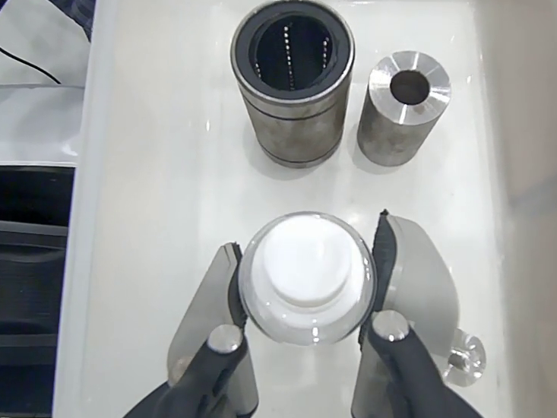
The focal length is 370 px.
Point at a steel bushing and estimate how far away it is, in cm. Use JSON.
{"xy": [408, 112], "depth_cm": 16.4}
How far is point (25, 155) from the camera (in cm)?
46.1
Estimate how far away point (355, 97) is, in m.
0.219
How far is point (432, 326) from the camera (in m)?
0.103
